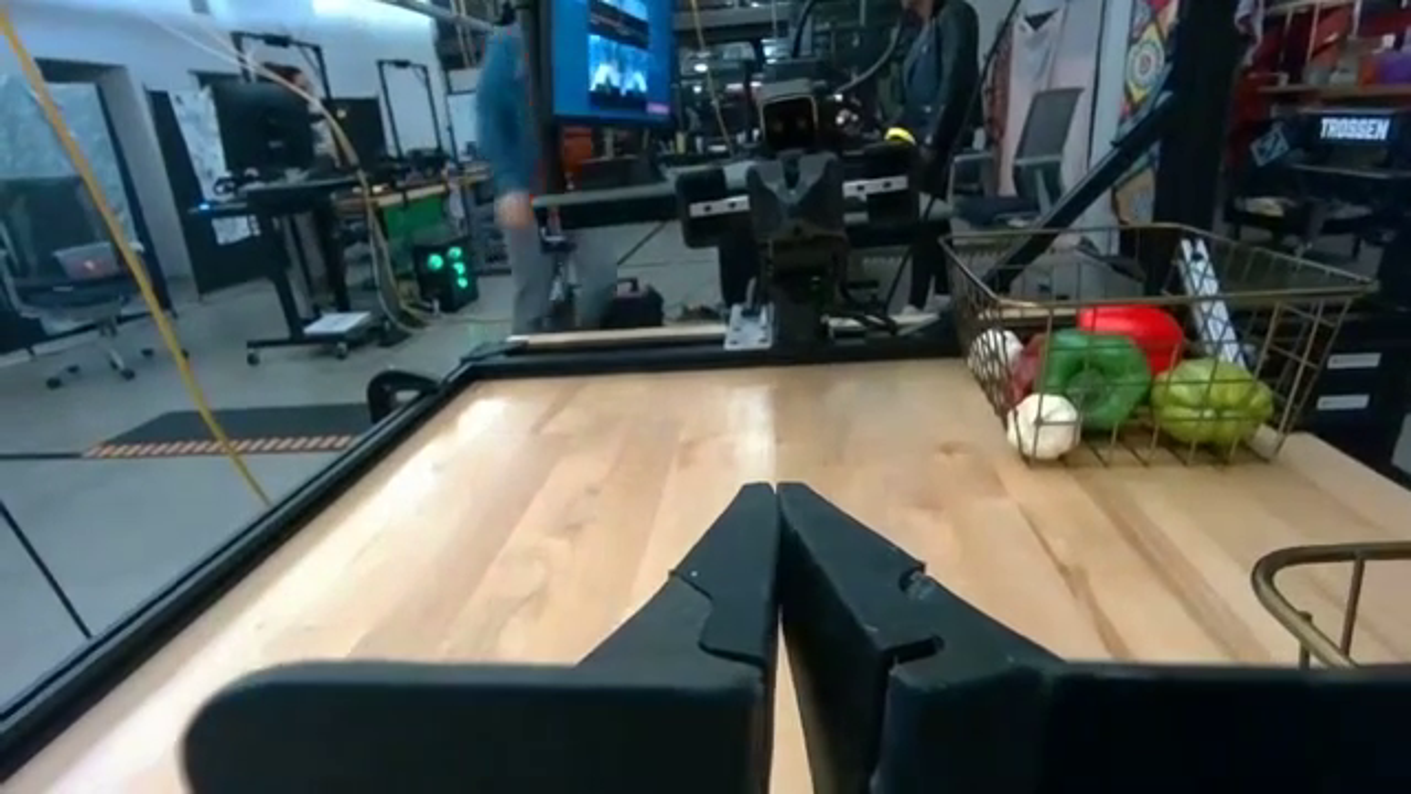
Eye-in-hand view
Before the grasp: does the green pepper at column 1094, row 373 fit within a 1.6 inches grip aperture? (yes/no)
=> No.
